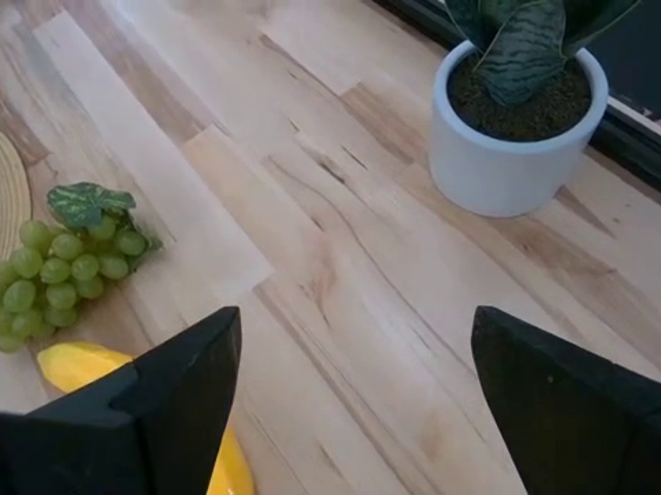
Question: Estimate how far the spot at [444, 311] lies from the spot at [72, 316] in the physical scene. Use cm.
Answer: 25.5 centimeters

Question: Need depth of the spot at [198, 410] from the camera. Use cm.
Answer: 7.8 centimeters

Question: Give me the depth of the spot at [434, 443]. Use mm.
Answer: 251 millimeters

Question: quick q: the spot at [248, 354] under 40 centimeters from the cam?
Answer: yes

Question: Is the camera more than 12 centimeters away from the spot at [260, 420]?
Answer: yes

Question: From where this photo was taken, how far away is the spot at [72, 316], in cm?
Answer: 30.8 centimeters

